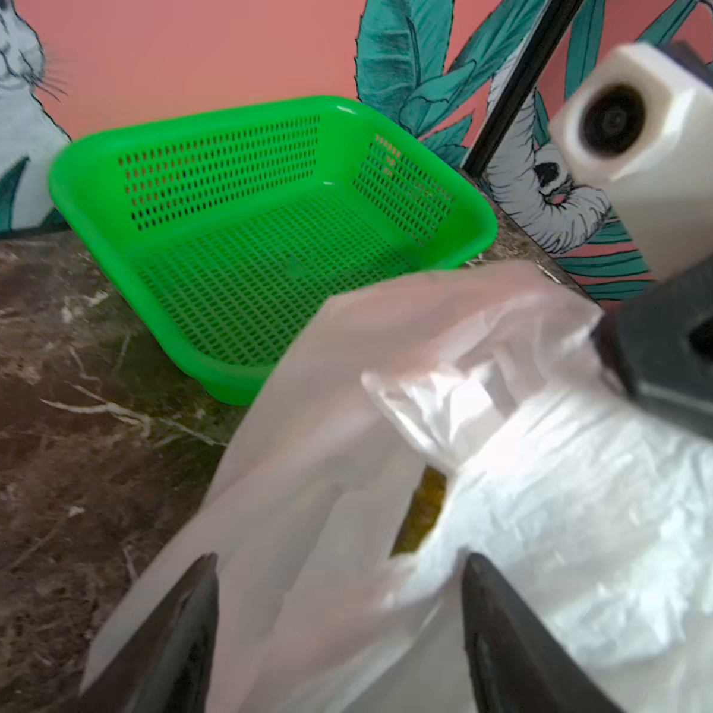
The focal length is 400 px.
fingertip-to-green basket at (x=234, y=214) lateral offset: left: 11.4 cm
